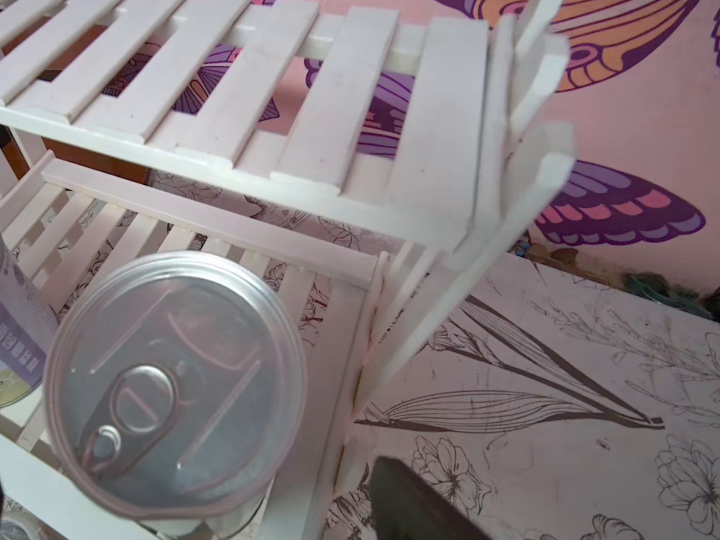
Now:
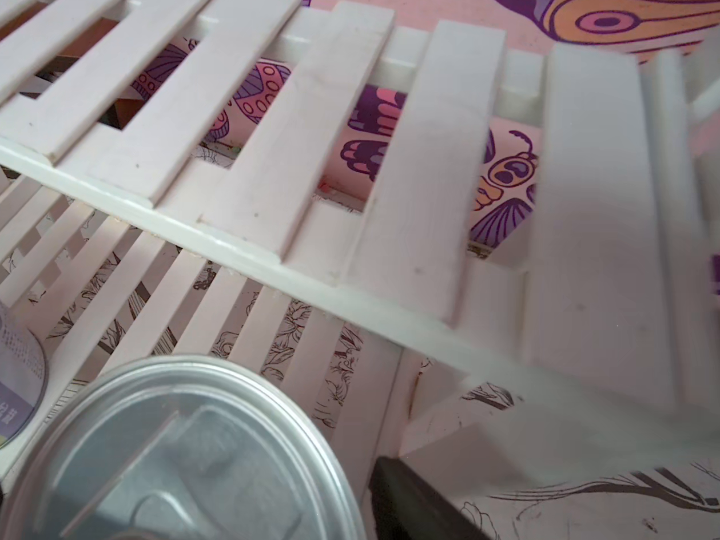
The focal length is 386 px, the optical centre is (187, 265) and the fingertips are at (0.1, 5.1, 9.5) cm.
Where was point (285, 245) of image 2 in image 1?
[235, 155]
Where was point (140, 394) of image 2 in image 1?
[141, 279]
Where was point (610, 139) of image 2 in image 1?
[459, 75]
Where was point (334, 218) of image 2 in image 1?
[269, 139]
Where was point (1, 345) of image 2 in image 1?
[24, 299]
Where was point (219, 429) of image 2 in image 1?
[199, 298]
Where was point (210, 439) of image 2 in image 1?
[193, 305]
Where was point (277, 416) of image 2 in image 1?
[239, 281]
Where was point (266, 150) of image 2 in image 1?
[222, 100]
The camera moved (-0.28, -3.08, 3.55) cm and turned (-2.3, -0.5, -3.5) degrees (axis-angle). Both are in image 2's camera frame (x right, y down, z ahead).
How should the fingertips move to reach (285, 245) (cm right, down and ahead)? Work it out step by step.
Same point in image 1: (235, 155)
Lens distortion: small, but non-square pixels can throw off triangulation
Depth ≈ 8.0 cm
Right of the camera = (x − centre x) × depth / focal length = (285 − 187) × 8.0 / 386 = 2.0 cm
Down from the camera = (y − centre y) × depth / focal length = (245 − 265) × 8.0 / 386 = -0.4 cm
Offset = (right, down, depth) − fingertips = (2.0, -0.4, 8.0) − (0.1, 5.1, 9.5) = (1.9, -5.5, -1.5) cm
Would closing now pinch that exact spot? no
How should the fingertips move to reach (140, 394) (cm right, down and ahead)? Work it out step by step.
Same point in image 1: (141, 279)
Lens distortion: small
With the camera's turn undone = (141, 279) rotated by (2.3, 0.5, 3.5) degrees = (144, 261)
Disparity in y = 261 − 394 = -133 px
Pixels from centre = 261 − 265 = -4 px
Depth = (focal length × move down − pixels from centre × move ahead) / disparity = (386 × (-3.08) − (-4) × 3.55) / (-133) = (-1188.88 − (-14.2)) / (-133) = -1174.68 / (-133) = 8.8 cm
Right of the camera ≈ -1.1 cm
Down from the camera ≈ 2.8 cm
Offset = (right, down, depth) − fingertips = (-1.1, 2.8, 8.8) − (0.1, 5.1, 9.5) = (-1.2, -2.3, -0.7) cm
Would closing now pinch that exact spot? no
